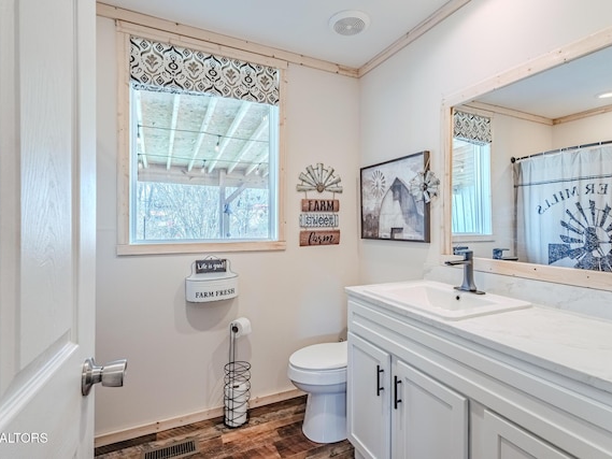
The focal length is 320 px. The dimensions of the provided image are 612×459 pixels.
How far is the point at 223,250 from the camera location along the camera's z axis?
2.14m

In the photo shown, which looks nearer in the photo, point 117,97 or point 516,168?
point 516,168

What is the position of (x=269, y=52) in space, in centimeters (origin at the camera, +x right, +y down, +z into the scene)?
(-26, -126, 227)

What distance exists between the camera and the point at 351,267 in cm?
262

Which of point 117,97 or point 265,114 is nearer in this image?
point 117,97

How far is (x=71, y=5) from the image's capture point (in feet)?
1.98

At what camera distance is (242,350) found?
87.6 inches

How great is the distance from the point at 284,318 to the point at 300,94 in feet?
5.52

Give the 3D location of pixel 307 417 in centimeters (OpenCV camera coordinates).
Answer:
(0, 116, 198)

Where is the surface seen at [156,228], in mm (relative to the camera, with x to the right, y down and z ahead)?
(-973, -7, 2044)

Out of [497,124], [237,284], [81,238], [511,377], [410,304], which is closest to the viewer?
[81,238]

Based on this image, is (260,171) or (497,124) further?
(260,171)

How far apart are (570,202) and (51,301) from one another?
5.74 ft

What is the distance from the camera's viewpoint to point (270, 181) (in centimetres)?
238

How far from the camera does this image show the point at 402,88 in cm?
219

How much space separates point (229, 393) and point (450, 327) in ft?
5.06

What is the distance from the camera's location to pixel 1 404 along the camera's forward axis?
0.38m

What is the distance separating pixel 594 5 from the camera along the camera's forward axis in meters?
1.27

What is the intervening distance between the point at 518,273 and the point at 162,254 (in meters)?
1.95

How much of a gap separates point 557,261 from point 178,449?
216cm

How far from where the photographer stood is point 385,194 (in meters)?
2.31

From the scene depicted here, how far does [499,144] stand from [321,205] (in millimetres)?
1226

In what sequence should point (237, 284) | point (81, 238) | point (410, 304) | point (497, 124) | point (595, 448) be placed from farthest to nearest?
point (237, 284)
point (497, 124)
point (410, 304)
point (595, 448)
point (81, 238)
